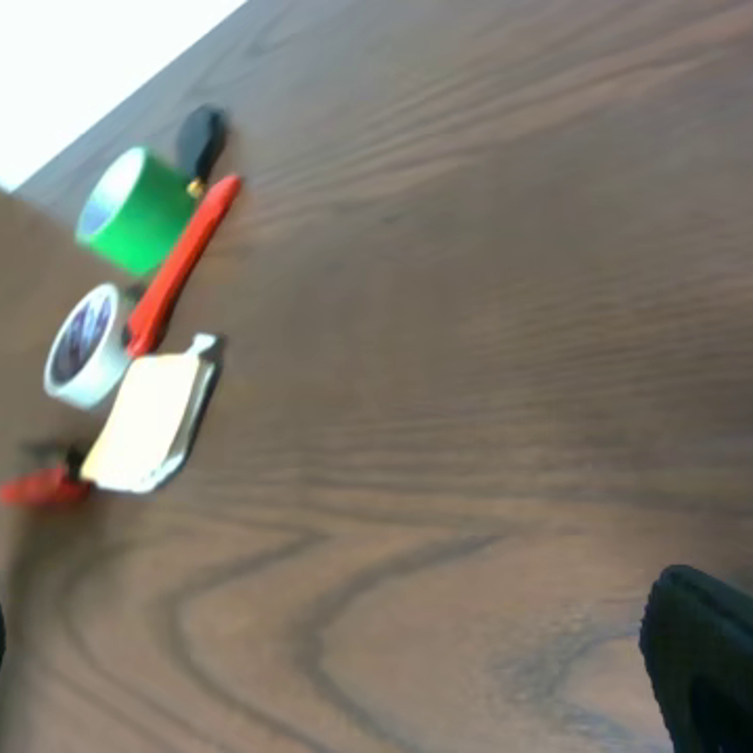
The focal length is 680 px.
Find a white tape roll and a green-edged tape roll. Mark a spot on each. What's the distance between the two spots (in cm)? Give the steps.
White tape roll: at (88, 358), depth ≈ 50.8 cm
Green-edged tape roll: at (141, 201), depth ≈ 48.4 cm
Gap in the image plane ≈ 12.0 cm
Depth gap = 50.8 − 48.4 = 2.4 cm
Distance = √(gap in the image plane² + depth gap²) = √(12.0² + 2.4²) = 12.2 cm
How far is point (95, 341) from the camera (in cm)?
50.7
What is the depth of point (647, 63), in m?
0.273
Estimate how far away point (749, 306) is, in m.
0.203
